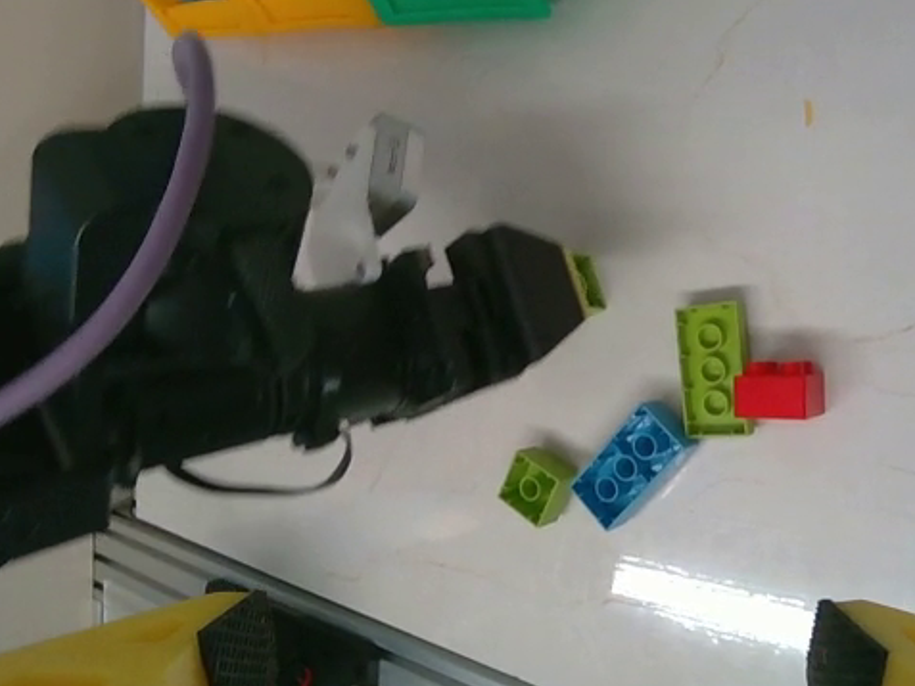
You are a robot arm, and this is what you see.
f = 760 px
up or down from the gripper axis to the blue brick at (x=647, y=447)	Down.
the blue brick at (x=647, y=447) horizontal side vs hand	Right.
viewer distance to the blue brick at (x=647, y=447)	38.0 cm.
